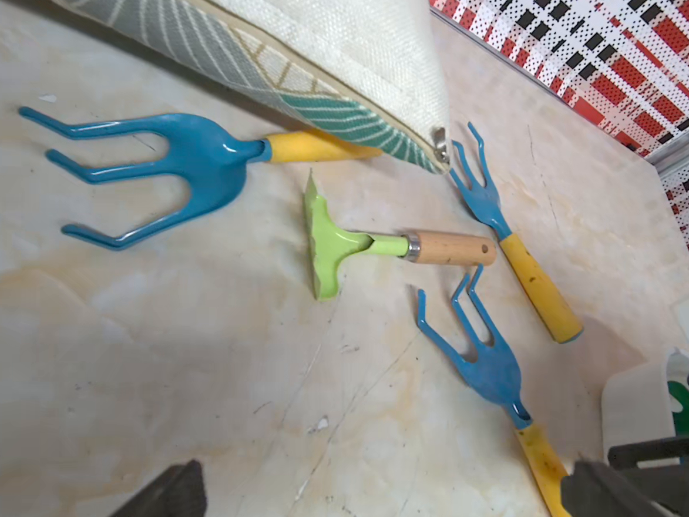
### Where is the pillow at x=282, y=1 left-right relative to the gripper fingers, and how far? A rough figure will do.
left by 4 cm

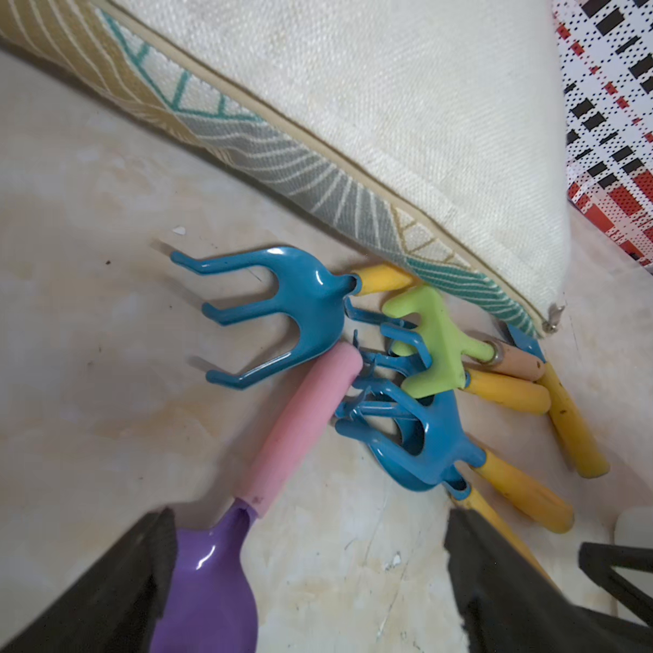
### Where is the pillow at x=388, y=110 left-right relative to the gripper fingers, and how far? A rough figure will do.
right by 3 cm

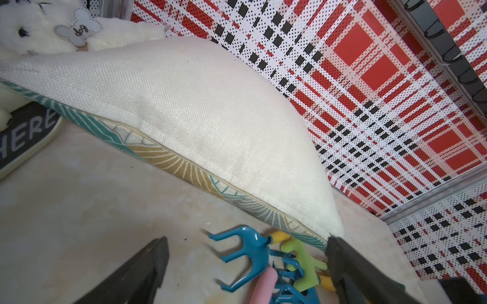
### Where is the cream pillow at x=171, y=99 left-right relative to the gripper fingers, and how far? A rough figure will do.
left by 8 cm

